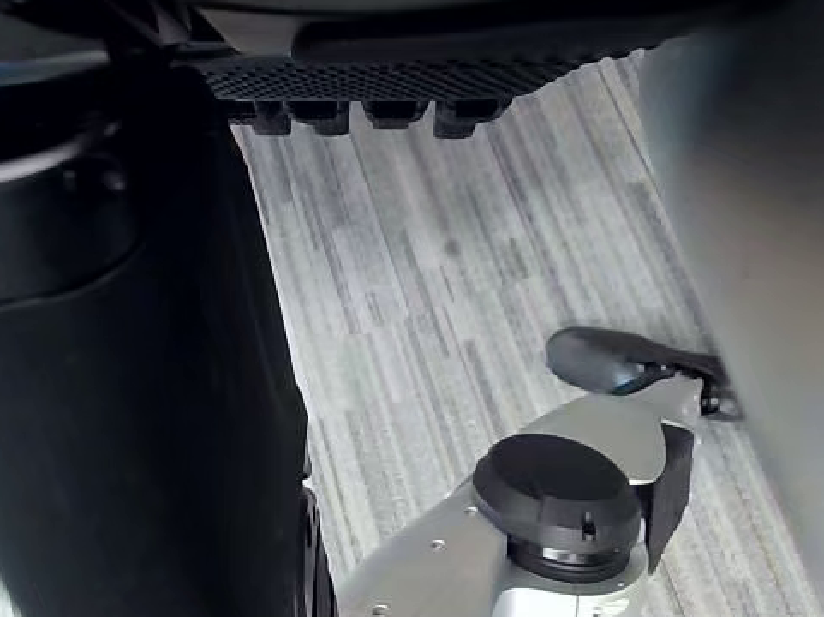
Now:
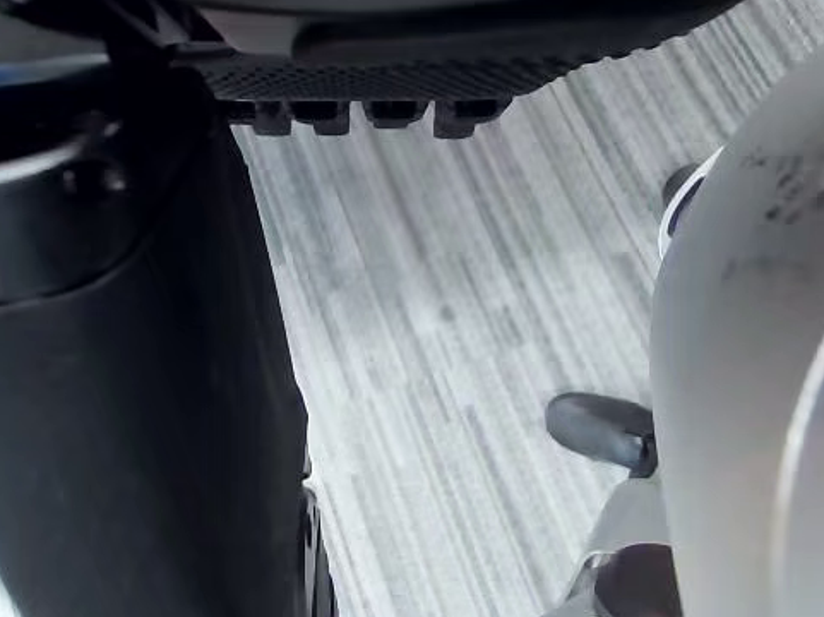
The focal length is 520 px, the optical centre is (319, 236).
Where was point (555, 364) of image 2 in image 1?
[560, 296]
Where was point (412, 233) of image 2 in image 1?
[421, 167]
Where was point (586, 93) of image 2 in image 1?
hidden
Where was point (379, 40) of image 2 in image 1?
on the gripper
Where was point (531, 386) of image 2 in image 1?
[534, 319]
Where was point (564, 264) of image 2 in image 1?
[575, 195]
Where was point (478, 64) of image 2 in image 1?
on the gripper
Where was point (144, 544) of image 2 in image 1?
on the gripper
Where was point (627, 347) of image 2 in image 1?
[636, 278]
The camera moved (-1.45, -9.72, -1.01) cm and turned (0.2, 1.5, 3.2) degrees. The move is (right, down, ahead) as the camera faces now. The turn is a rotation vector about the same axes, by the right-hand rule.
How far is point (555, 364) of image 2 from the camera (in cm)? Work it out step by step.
Match in image 1: (560, 296)
Lens distortion: small
Corrected for the turn = (560, 296) rotated by (-0.2, -1.5, -3.2) degrees = (547, 284)
Disparity in y = 284 − 364 = -80 px
Pixels from centre = 284 − 236 = 48 px
Depth = (focal length × move down − pixels from centre × move ahead) / disparity = (520 × (-9.72) − 48 × (-1.01)) / (-80) = (-5054.4 − (-48.48)) / (-80) = -5005.92 / (-80) = 62.6 cm
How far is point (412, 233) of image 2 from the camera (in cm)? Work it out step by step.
Match in image 1: (421, 167)
Lens distortion: small
Corrected for the turn = (421, 167) rotated by (-0.2, -1.5, -3.2) degrees = (403, 164)
Disparity in y = 164 − 233 = -69 px
Pixels from centre = 164 − 236 = -72 px
Depth = (focal length × move down − pixels from centre × move ahead) / disparity = (520 × (-9.72) − (-72) × (-1.01)) / (-69) = (-5054.4 − 72.72) / (-69) = -5127.12 / (-69) = 74.3 cm
